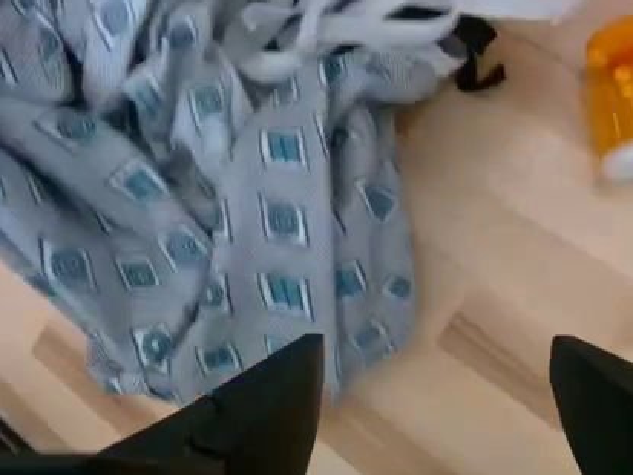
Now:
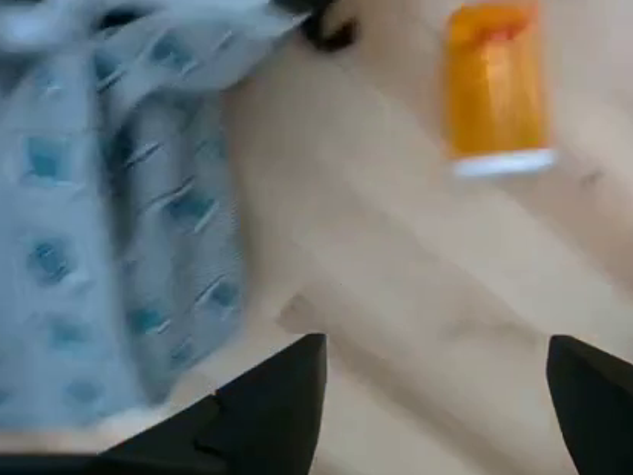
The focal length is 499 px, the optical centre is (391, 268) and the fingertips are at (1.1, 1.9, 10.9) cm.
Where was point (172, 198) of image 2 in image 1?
[368, 184]
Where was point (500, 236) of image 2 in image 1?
out of view
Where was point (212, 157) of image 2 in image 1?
[391, 170]
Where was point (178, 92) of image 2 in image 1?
[377, 100]
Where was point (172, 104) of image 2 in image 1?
[371, 113]
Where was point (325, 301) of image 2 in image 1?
[486, 318]
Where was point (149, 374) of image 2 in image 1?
[341, 347]
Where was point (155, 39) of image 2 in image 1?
[365, 58]
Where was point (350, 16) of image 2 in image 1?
[498, 61]
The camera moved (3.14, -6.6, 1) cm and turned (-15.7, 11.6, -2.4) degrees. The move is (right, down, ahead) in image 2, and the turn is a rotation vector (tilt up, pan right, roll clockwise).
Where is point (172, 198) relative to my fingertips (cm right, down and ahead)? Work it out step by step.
Match in image 1: (368, 184)
Lens distortion: small
With the camera's turn undone = (368, 184) rotated by (15.7, -11.6, 2.4) degrees = (264, 23)
Parallax in y = 23 - 198 = -175 px
Pixels from centre = 23 - 268 = -245 px
Depth = (focal length * move down - pixels from centre * move ahead) / parallax = (499 * (-6.6) - (-245) * 1) / (-175) = (-3293.4 - (-245)) / (-175) = -3048.4 / (-175) = 17.4 cm
Right of the camera = (x - centre x) * depth / focal length = (172 - 391) * 17.4 / 499 = -7.6 cm
Down from the camera = (y - centre y) * depth / focal length = (198 - 268) * 17.4 / 499 = -2.4 cm
Offset = (right, down, depth) - fingertips = (-7.6, -2.4, 17.4) - (1.1, 1.9, 10.9) = (-8.7, -4.3, 6.5) cm
Would the fingertips close on that exact spot? no
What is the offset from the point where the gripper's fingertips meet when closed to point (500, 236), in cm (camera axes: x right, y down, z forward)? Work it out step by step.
Match in image 1: out of view, so can't triangulate
Depth by eye ≈ 25.3 cm
Right of the camera = (x - centre x) * depth / focal length = (500 - 391) * 25.3 / 499 = 5.5 cm
Down from the camera = (y - centre y) * depth / focal length = (236 - 268) * 25.3 / 499 = -1.6 cm
Offset = (right, down, depth) - fingertips = (5.5, -1.6, 25.3) - (1.1, 1.9, 10.9) = (4.4, -3.5, 14.4) cm
Would the fingertips close on that exact spot? no
